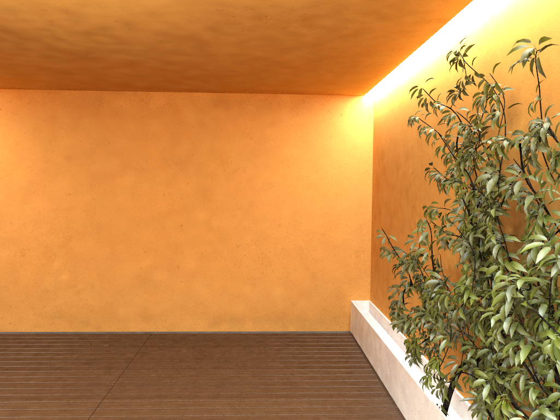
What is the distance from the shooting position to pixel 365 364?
504 cm

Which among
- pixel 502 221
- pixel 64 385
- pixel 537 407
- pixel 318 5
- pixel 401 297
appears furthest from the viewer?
pixel 64 385

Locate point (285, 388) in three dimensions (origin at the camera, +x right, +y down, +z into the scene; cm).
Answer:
(5, 162, 443)

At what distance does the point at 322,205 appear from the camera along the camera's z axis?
242 inches

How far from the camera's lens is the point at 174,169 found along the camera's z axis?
6045mm

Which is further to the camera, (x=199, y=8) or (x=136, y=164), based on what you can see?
(x=136, y=164)

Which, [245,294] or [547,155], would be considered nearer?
[547,155]

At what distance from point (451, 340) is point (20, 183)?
534 centimetres

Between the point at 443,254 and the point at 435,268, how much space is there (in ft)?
2.12

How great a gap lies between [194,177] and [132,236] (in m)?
1.07

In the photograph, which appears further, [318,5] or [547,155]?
[318,5]

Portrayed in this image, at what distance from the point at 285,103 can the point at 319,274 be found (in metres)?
2.20

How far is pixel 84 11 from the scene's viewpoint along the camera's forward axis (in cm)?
324

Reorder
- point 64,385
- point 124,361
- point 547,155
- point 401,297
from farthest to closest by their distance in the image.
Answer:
point 124,361 → point 64,385 → point 401,297 → point 547,155

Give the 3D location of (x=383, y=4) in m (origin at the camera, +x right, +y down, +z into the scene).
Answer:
(0.65, -1.30, 3.06)

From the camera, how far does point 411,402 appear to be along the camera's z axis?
3.71 m

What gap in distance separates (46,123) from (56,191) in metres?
0.83

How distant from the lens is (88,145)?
5.99 meters

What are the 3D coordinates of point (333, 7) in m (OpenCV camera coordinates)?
(0.35, -1.30, 3.12)

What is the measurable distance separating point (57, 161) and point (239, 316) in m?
2.97

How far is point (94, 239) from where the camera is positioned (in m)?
6.05

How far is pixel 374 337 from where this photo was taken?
4903 millimetres

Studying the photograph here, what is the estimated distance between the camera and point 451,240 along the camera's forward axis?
9.04 ft
